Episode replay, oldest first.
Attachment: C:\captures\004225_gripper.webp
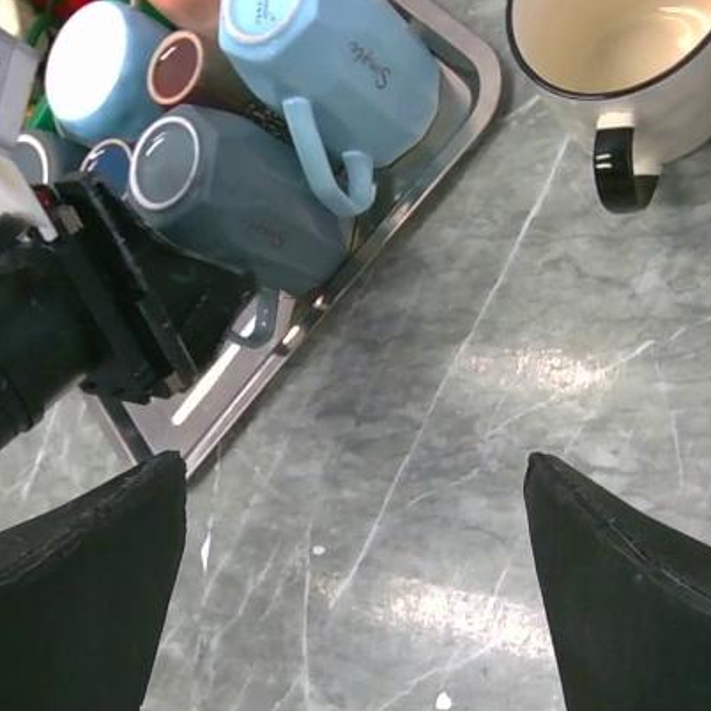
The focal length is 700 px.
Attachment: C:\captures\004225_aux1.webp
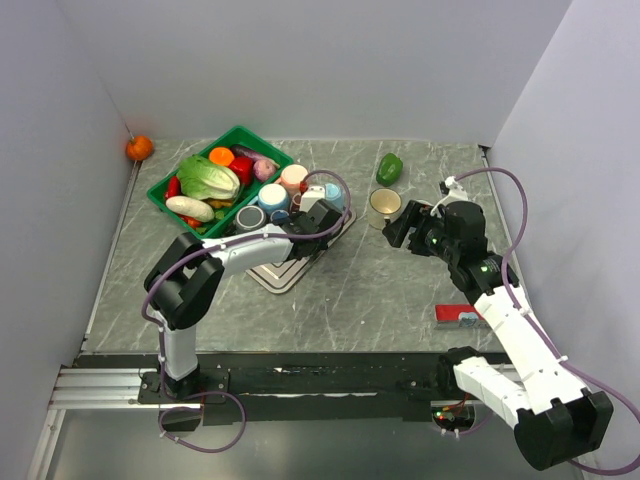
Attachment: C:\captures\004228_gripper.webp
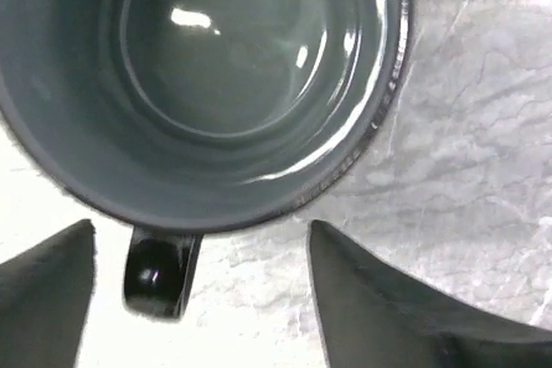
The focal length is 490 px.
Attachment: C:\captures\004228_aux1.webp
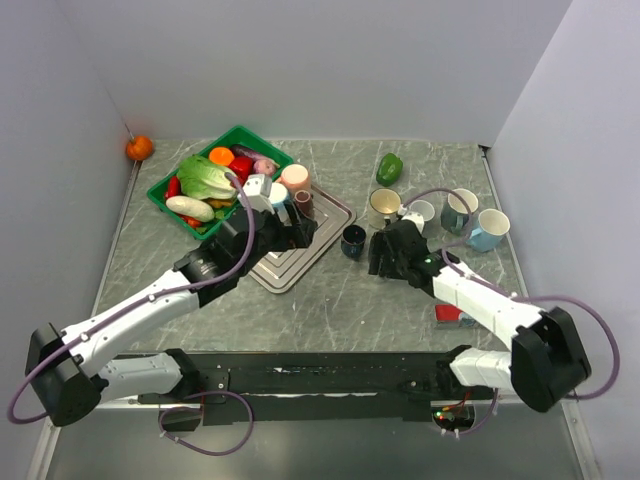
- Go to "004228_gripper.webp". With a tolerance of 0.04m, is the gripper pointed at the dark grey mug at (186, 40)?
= Yes.
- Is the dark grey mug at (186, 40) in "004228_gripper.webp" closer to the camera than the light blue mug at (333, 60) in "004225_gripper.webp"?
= Yes.
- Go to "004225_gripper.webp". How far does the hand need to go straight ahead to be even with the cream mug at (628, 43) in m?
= 0.265
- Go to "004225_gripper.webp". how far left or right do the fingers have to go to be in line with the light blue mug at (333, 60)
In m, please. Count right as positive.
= -0.018
